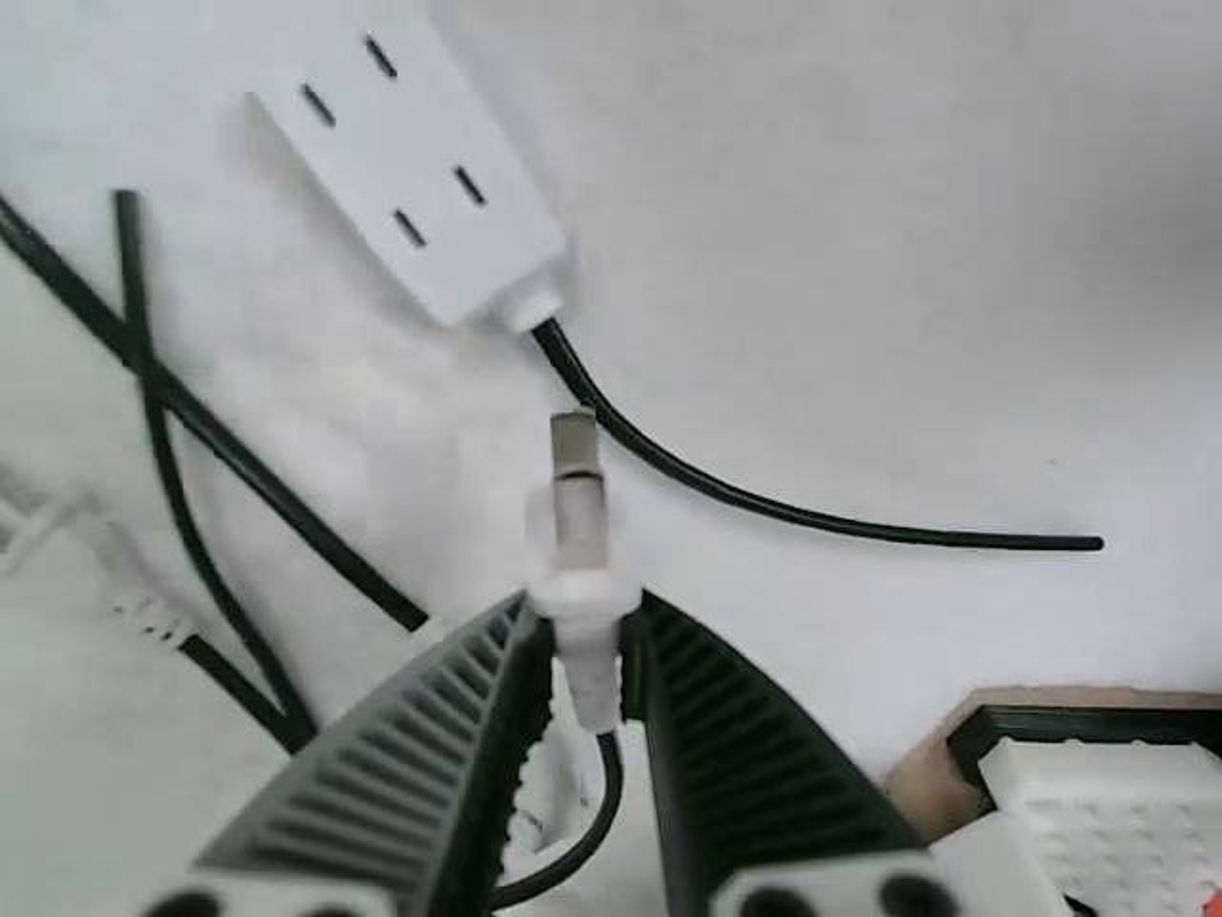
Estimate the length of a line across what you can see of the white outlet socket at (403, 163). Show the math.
Real size ≈ 2.8 cm
Edge pixels: (338, 207), (487, 108)
Size in pixels = √((487 − 338)² + (207 − 108)²) = 179 px
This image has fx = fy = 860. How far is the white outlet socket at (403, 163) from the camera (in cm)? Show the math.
Distance from the camera = focal length × real size / size in pixels = 860 × 2.8 / 179 = 13.5 cm
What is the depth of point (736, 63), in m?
0.148
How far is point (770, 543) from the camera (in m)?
0.183
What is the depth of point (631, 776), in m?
0.210
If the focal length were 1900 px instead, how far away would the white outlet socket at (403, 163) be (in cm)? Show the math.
Distance from the camera = focal length × real size / size in pixels = 1900 × 2.8 / 179 = 29.7 cm
